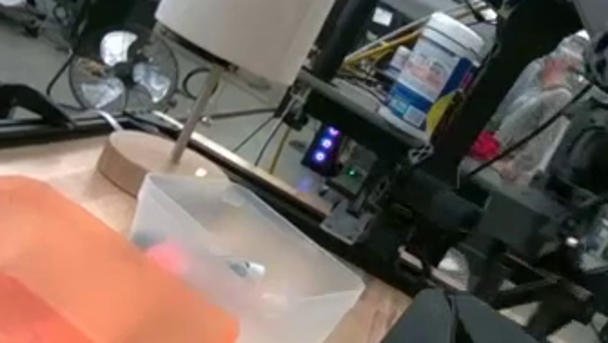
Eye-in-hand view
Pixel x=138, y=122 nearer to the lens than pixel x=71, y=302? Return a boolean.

False

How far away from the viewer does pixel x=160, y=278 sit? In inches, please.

Around 15.1 in.

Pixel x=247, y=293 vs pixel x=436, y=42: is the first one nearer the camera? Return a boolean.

True

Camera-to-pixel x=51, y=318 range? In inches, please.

Around 15.4 in.

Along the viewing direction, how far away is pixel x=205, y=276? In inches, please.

Around 16.3 in.

